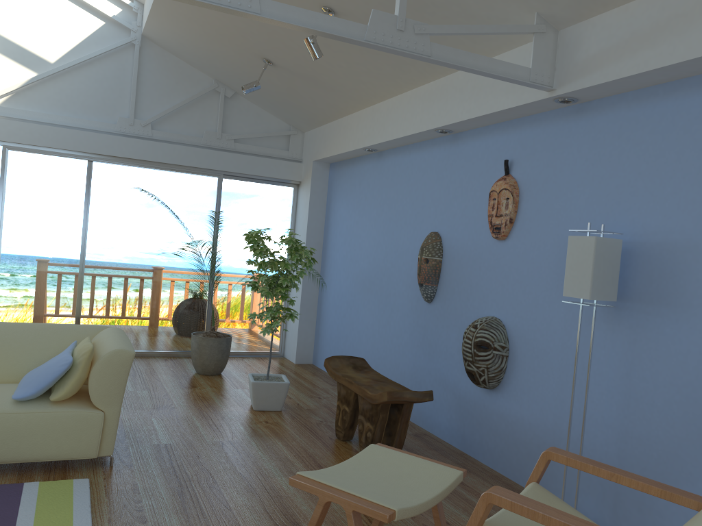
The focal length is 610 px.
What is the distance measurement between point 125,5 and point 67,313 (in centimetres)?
311

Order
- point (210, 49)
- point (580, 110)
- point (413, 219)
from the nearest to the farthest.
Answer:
point (580, 110)
point (413, 219)
point (210, 49)

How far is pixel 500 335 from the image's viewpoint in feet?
12.3

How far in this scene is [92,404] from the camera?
10.9 feet

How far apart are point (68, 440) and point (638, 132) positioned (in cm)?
326

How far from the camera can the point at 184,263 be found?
21.0 ft

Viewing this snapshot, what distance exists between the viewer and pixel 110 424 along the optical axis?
3254 mm

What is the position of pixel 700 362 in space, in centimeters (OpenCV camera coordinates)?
(150, 43, 261)

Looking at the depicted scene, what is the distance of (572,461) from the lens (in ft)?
7.28

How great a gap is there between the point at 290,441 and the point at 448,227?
1867 mm

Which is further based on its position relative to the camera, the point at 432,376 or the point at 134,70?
the point at 134,70

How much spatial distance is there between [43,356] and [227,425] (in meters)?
1.27

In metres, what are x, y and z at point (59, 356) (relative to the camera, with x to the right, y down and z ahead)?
(-1.60, 0.51, 3.34)

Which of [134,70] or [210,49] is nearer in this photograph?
[210,49]

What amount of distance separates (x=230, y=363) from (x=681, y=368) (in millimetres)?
4566

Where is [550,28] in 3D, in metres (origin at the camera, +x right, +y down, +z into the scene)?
(1.06, -1.25, 3.23)

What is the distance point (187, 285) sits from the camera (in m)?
6.43

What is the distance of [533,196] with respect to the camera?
143 inches

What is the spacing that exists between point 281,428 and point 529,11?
3.05 m

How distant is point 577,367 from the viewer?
3.22 metres

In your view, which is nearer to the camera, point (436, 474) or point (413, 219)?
point (436, 474)

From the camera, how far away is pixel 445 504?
10.4 ft

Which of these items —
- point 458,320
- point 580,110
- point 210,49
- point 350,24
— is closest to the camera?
point 350,24
